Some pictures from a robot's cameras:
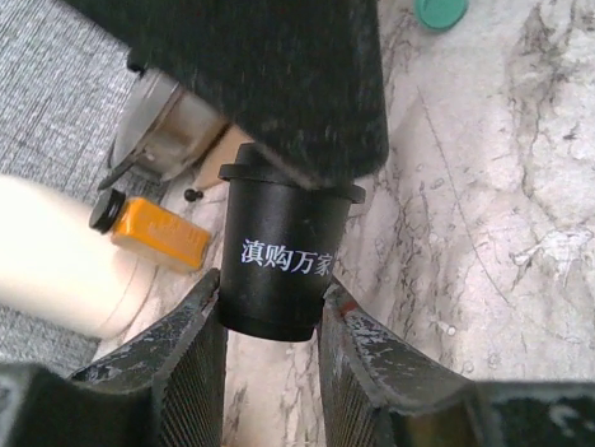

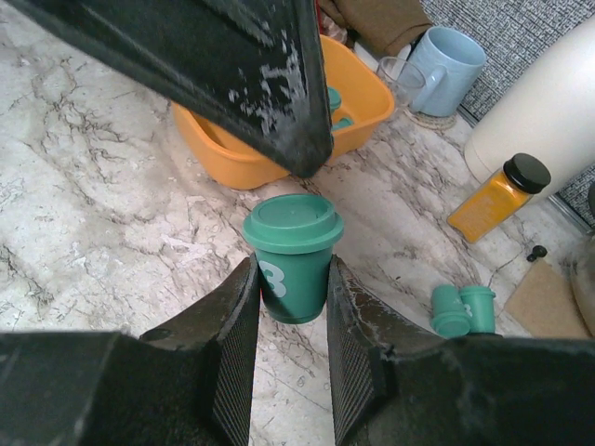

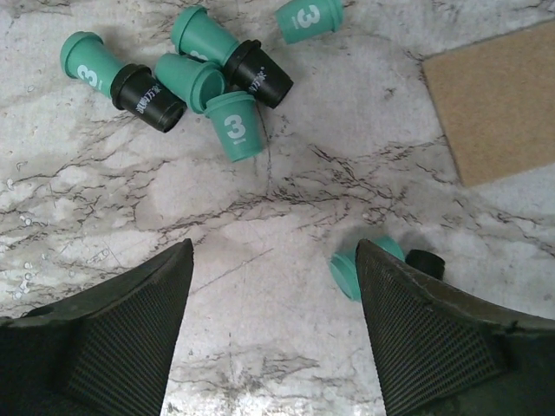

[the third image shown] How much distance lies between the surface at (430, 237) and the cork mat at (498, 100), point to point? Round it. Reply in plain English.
roughly 11cm
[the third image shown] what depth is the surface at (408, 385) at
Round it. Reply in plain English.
Around 9cm.
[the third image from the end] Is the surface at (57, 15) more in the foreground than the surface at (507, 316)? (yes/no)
No.
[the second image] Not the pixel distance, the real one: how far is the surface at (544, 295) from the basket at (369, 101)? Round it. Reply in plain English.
30cm
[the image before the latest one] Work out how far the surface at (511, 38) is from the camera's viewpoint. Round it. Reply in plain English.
It's roughly 54cm from the lens.
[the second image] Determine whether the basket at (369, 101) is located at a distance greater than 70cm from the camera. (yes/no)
No.
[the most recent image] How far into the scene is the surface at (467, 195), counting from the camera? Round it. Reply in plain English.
I'd estimate 25cm.
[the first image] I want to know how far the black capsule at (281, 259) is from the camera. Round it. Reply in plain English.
It's 11cm away.
